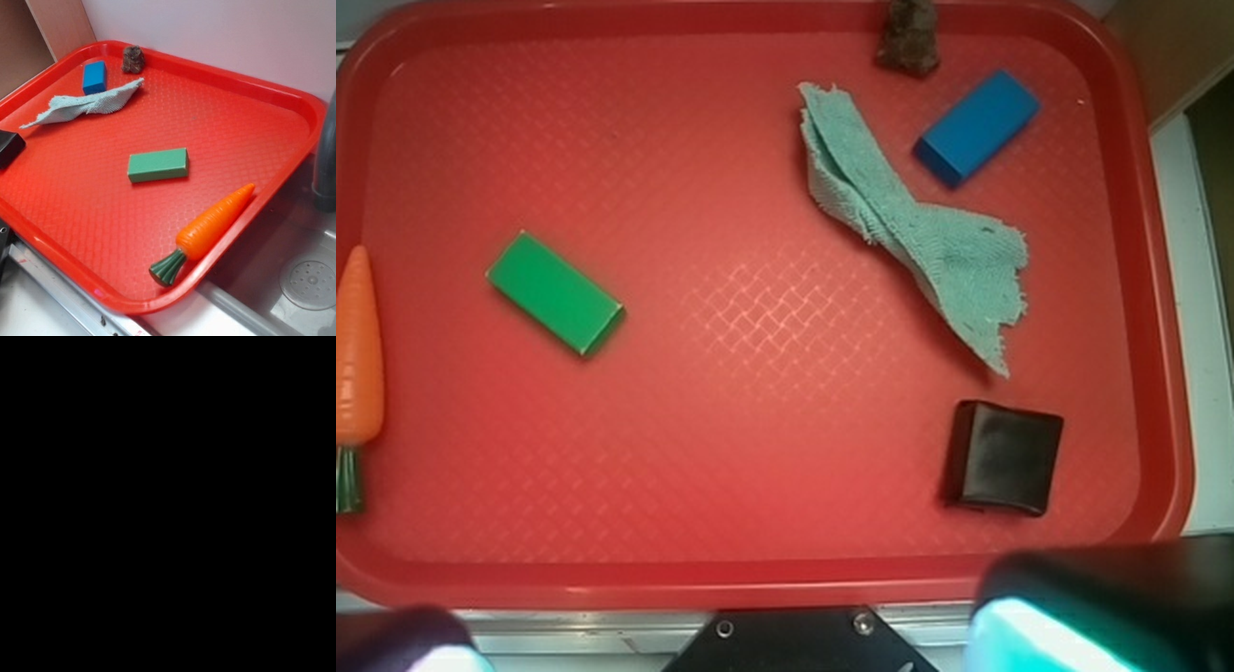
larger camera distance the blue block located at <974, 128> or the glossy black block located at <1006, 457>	blue block
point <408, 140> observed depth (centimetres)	30.8
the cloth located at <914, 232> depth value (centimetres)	30.5
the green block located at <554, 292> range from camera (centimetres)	28.9
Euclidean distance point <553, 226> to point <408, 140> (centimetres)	9.0
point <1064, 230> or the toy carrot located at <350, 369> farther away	point <1064, 230>
